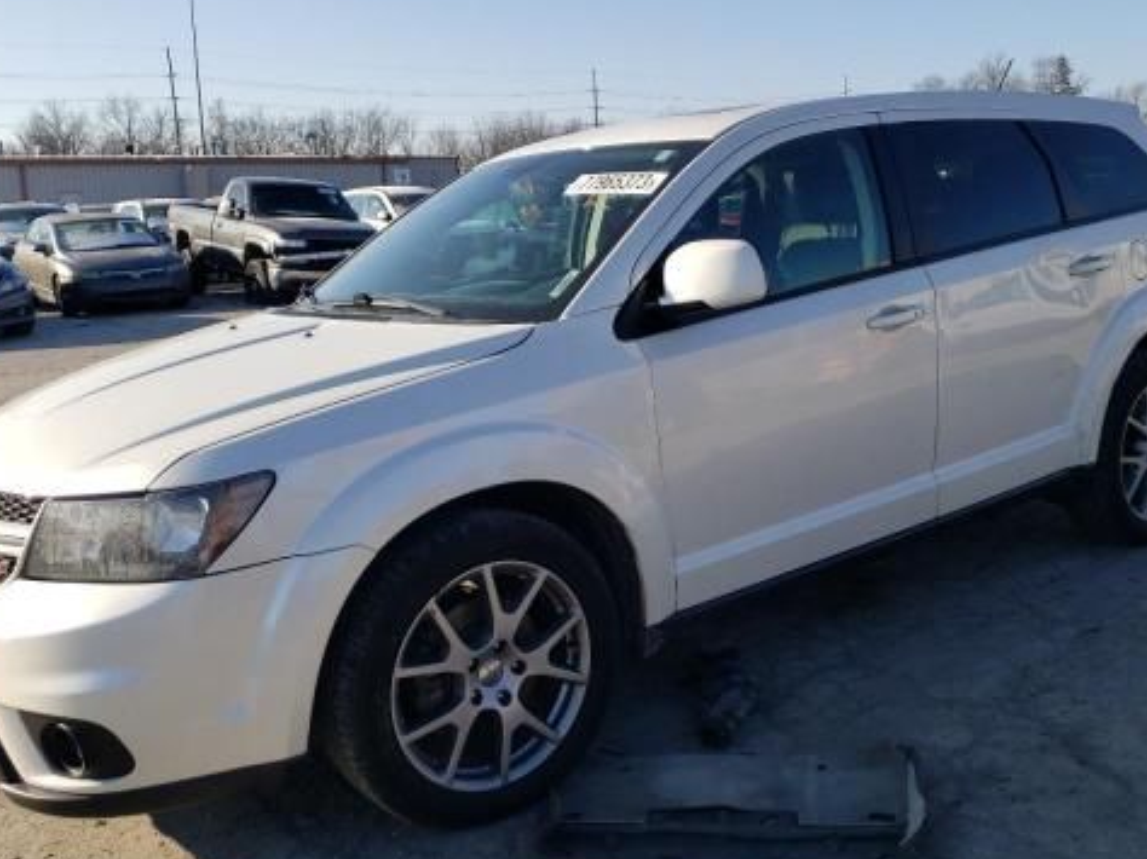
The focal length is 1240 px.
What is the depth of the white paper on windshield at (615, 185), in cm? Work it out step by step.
Edge pixels: (568, 184), (663, 182)
Actual size ≈ 29.1 cm
Apparent size = sqrt((663 - 568)^2 + (184 - 182)^2) = 95 px
Distance from the camera = focal length * actual size / apparent size = 1240 * 29.1 / 95 = 379.8 cm
